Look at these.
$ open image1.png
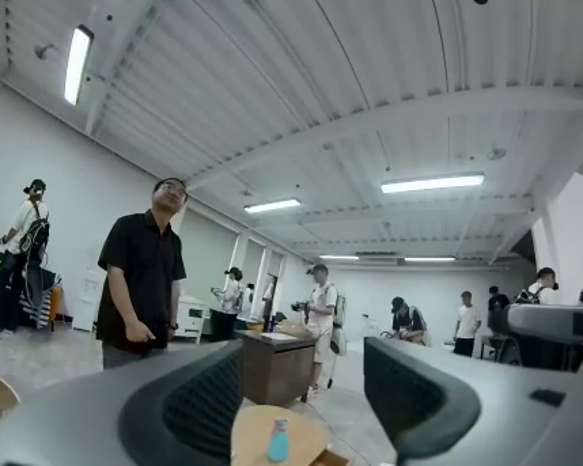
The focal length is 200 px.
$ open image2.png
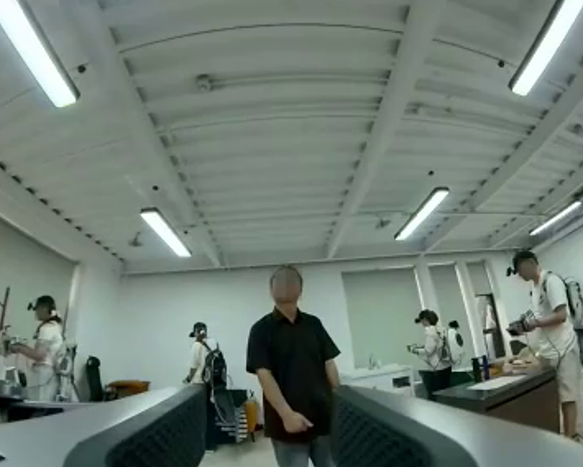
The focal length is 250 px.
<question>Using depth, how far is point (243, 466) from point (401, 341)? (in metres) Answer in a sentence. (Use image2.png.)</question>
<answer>Measured point to point, point (243, 466) and point (401, 341) are 3.04 metres apart.</answer>
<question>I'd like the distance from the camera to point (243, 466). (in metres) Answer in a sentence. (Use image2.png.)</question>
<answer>From where the picture was taken, point (243, 466) is about 1.75 metres away.</answer>
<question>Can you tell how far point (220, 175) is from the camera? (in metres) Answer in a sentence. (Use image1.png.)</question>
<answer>The estimated depth of point (220, 175) from the camera is 2.87 metres.</answer>
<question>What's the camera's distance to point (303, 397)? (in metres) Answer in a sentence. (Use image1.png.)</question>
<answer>Along the camera's viewing axis, point (303, 397) is 1.79 metres out.</answer>
